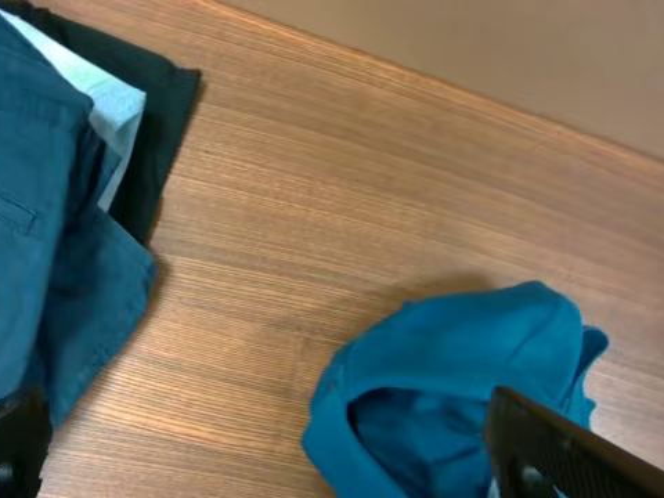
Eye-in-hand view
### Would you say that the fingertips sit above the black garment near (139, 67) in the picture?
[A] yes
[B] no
B

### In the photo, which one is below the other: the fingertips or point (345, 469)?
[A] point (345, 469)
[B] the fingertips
A

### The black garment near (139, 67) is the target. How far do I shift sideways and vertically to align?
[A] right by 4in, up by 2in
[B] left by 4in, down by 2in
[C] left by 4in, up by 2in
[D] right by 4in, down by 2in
C

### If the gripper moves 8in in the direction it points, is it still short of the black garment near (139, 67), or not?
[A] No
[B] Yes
B

